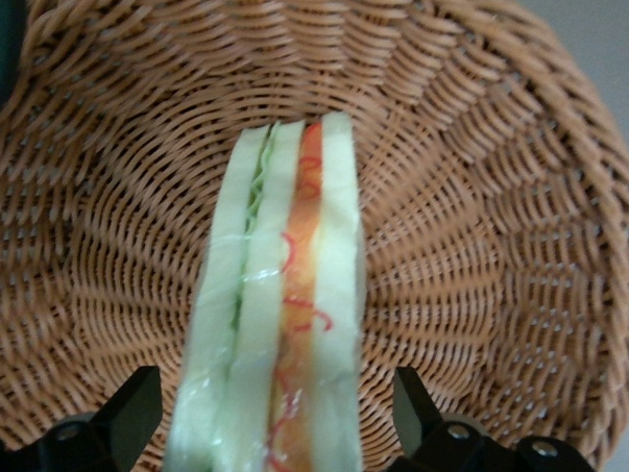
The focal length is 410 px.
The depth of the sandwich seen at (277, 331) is 11.4 cm.
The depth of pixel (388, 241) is 19.1 cm.
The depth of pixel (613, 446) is 16.3 cm.
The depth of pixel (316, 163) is 14.9 cm.
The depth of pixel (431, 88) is 16.3 cm.
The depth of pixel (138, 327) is 20.3 cm.
